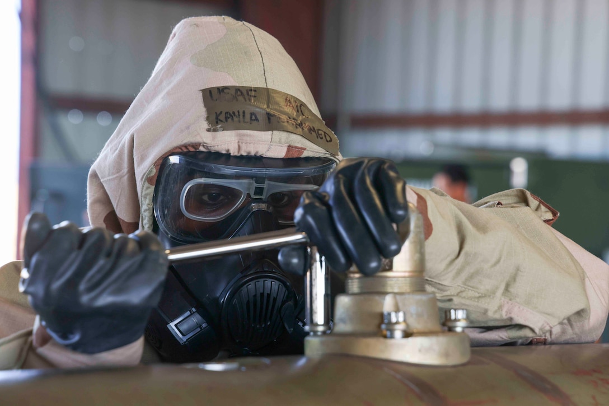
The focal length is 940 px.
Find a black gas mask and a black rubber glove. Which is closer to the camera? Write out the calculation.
Black gas mask: at (228, 280), depth ≈ 90.4 cm
Black rubber glove: at (91, 282), depth ≈ 66.3 cm
Comparison: 66.3 < 90.4
Closer: black rubber glove
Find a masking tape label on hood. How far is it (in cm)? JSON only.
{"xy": [264, 114], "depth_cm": 97.7}
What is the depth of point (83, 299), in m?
0.662
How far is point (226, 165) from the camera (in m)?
0.954
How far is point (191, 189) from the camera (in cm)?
95.8
